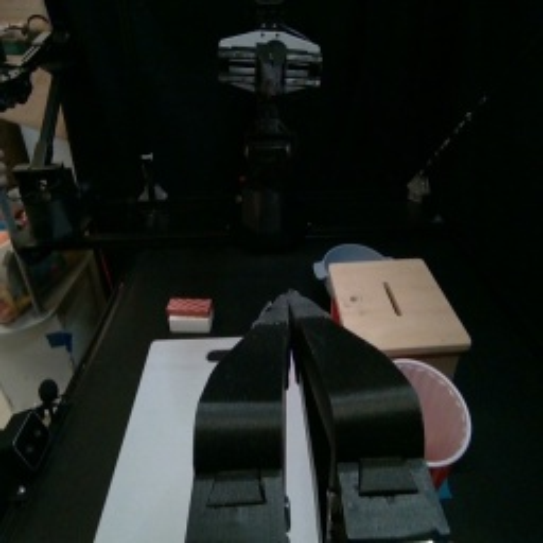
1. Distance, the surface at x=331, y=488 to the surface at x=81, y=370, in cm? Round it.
54cm
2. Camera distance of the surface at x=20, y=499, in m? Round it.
0.38m
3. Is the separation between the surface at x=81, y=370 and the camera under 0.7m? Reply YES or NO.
YES
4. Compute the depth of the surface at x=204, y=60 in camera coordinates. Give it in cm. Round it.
78cm
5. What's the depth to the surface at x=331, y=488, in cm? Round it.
8cm
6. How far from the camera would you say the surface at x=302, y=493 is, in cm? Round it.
38cm
